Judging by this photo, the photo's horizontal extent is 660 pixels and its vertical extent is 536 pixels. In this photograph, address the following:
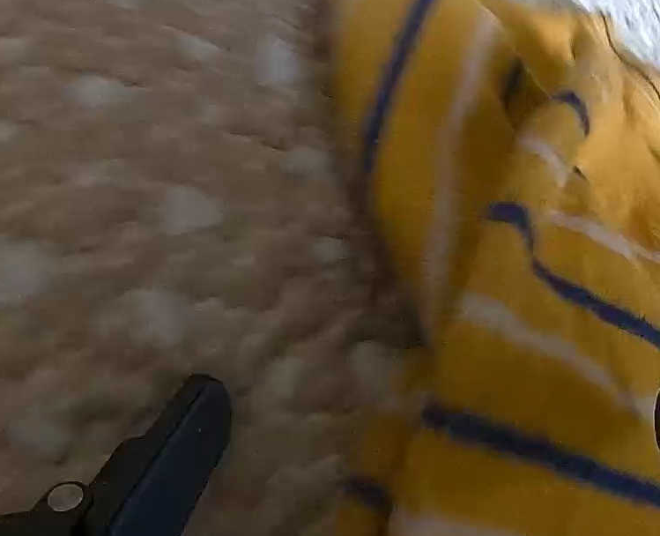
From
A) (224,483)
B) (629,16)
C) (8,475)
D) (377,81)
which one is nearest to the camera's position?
(8,475)

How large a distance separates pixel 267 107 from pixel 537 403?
10.8 centimetres

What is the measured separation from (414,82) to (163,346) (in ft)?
0.305

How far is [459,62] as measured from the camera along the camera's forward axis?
0.461 ft

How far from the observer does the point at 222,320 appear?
12.8cm

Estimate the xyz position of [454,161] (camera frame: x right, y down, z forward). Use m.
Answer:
(0.031, -0.026, 0.130)

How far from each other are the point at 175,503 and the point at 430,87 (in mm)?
117

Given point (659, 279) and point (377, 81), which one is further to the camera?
point (659, 279)

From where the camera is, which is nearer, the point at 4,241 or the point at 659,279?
the point at 4,241

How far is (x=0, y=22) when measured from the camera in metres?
0.120

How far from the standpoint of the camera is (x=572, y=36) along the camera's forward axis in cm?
22.1

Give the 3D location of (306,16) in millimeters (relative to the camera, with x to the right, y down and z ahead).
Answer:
(-11, -85, 171)

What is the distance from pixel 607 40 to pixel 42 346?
27.8 cm

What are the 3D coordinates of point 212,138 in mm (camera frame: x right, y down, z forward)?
(-33, -34, 142)

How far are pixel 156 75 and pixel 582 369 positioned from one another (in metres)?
0.132

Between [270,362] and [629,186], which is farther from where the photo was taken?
[629,186]

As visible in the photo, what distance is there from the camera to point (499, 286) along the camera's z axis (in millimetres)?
101

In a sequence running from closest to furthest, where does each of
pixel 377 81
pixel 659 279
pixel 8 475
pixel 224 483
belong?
pixel 8 475, pixel 224 483, pixel 377 81, pixel 659 279

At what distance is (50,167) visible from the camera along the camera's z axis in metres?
0.119

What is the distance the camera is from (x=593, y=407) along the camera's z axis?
0.105 meters

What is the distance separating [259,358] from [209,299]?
18 millimetres

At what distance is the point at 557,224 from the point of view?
12.4 cm

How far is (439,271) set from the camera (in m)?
0.122
